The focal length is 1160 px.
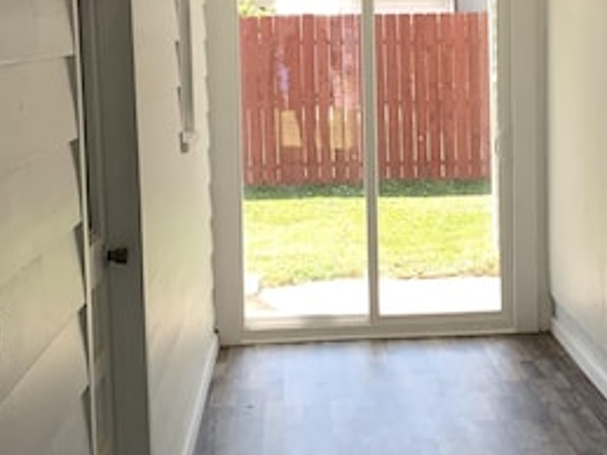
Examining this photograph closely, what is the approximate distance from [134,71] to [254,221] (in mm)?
2755

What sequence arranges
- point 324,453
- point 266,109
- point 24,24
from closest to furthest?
point 24,24 < point 324,453 < point 266,109

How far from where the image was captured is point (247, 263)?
6031 mm

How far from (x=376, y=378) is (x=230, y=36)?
5.97 ft

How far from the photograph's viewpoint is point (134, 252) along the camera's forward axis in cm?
331

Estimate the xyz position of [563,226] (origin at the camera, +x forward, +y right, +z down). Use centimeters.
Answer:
(563, 127, 0)

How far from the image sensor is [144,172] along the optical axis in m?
3.37

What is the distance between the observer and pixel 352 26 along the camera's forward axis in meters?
5.84

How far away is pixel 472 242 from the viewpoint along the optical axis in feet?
20.0

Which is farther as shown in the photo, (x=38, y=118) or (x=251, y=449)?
(x=251, y=449)

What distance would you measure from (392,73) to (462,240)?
37.7 inches

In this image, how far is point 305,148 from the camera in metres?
5.95

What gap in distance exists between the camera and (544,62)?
5.80 m

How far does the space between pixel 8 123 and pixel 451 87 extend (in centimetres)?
419

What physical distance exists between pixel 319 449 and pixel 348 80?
2073mm

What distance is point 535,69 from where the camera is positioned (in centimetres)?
582

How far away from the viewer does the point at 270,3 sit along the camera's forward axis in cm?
582

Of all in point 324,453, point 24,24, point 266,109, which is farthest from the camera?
point 266,109

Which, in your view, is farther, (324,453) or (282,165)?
(282,165)

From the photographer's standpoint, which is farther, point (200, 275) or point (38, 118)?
point (200, 275)

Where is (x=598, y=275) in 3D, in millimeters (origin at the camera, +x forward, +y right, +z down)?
(5015, 1286, 212)

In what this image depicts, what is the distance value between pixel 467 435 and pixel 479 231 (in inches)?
66.2

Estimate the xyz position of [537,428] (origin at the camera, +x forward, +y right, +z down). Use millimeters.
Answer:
(4650, 934, 795)
